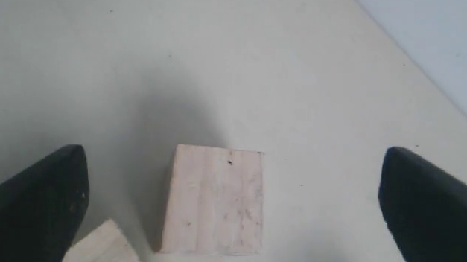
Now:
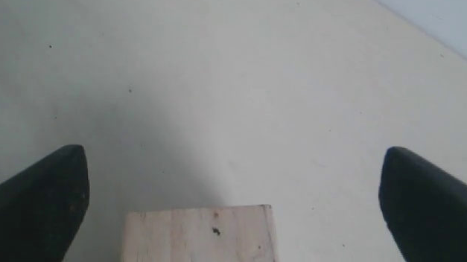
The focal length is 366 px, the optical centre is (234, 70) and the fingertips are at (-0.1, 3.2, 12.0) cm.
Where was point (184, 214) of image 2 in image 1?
[212, 150]
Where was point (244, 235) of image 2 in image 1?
[246, 167]
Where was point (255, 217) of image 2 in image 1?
[253, 158]
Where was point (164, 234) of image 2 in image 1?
[200, 160]
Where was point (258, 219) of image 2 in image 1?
[255, 159]
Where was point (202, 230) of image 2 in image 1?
[222, 161]
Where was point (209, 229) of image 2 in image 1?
[226, 161]
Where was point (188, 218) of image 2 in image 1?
[214, 152]
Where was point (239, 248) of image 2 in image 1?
[242, 174]
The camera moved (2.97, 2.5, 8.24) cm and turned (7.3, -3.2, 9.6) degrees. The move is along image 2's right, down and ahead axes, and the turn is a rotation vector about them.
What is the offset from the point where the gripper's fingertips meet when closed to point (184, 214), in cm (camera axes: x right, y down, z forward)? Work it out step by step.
In image 1: (212, 150)
Lens distortion: small
With the camera's turn undone = (212, 150) rotated by (-7.3, 3.2, -9.6) degrees = (250, 201)
Disparity in x = 250 - 184 = 66 px
Pixels from centre = 250 - 234 = 16 px
Depth = (focal length * move right - pixels from centre * move ahead) / disparity = (366 * 2.97 - 16 * 8.24) / 66 = (1087.02 - 131.84) / 66 = 955.18 / 66 = 14.5 cm
Right of the camera = (x - centre x) * depth / focal length = (184 - 234) * 14.5 / 366 = -2.0 cm
Down from the camera = (y - centre y) * depth / focal length = (214 - 70) * 14.5 / 366 = 5.7 cm
From the fingertips = (right, down, depth) - fingertips = (-2.0, 5.7, 14.5) - (-0.1, 3.2, 12.0) = (-1.9, 2.5, 2.5) cm
Would closing now pinch that exact spot? no
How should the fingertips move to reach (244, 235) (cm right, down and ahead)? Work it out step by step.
In image 1: (246, 167)
Lens distortion: small
With the camera's turn undone = (246, 167) rotated by (-7.3, 3.2, -9.6) degrees = (288, 214)
Disparity in x = 288 - 244 = 44 px
Pixels from centre = 288 - 234 = 54 px
Depth = (focal length * move right - pixels from centre * move ahead) / disparity = (366 * 2.97 - 54 * 8.24) / 44 = (1087.02 - 444.96) / 44 = 642.06 / 44 = 14.6 cm
Right of the camera = (x - centre x) * depth / focal length = (244 - 234) * 14.6 / 366 = 0.4 cm
Down from the camera = (y - centre y) * depth / focal length = (235 - 70) * 14.6 / 366 = 6.6 cm
From the fingertips = (right, down, depth) - fingertips = (0.4, 6.6, 14.6) - (-0.1, 3.2, 12.0) = (0.5, 3.4, 2.6) cm
Would closing now pinch that exact spot? no
